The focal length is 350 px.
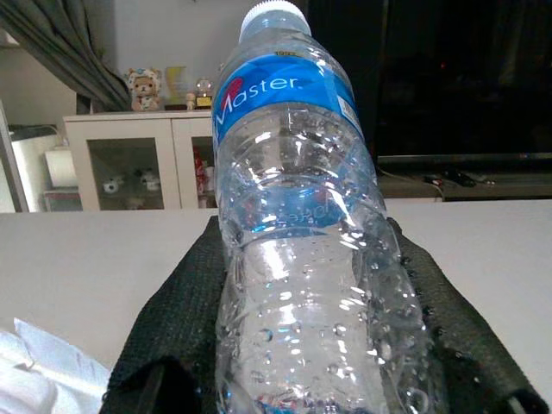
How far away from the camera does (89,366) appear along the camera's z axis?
0.853 ft

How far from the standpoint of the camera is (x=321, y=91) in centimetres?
10.1

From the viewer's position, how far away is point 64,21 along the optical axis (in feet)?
3.88

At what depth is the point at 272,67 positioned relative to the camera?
102mm

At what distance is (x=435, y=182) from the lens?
114.9cm

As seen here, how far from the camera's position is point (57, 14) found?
3.850 feet

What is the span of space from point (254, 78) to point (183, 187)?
108.1 centimetres

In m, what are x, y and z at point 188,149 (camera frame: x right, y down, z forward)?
(-0.277, -0.172, 1.104)

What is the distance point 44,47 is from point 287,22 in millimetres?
1443

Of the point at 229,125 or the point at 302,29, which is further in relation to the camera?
the point at 302,29

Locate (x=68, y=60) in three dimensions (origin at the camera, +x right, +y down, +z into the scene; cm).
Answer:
(-74.5, -51.5, 124.1)

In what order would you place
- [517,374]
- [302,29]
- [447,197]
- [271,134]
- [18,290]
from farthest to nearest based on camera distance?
[447,197], [18,290], [302,29], [271,134], [517,374]

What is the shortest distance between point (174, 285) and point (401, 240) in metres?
0.05

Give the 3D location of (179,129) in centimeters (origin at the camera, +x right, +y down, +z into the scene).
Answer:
(-30.0, -23.2, 108.6)

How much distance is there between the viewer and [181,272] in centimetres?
7.1

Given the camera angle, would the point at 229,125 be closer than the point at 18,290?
Yes

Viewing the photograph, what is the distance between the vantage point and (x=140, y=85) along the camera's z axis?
1.25m

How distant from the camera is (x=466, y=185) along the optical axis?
3.666 ft

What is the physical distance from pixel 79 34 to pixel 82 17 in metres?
0.06

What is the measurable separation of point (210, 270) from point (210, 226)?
0.02 meters

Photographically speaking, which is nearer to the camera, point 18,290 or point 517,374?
point 517,374

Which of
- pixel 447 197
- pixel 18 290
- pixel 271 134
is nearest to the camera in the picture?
pixel 271 134
